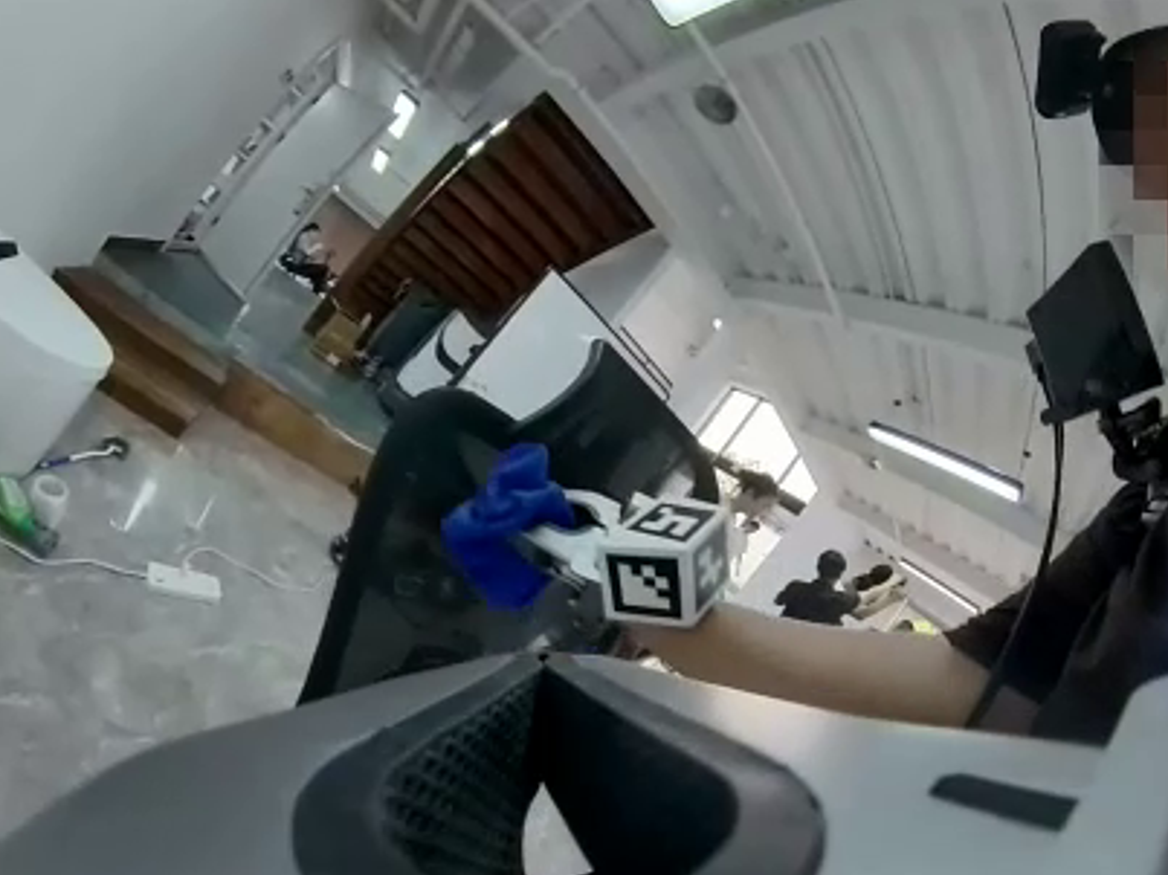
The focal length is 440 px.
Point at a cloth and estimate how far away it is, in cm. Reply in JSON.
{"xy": [502, 517], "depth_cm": 37.5}
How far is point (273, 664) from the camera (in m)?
1.09
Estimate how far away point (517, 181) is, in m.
3.15
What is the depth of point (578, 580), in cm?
33.8
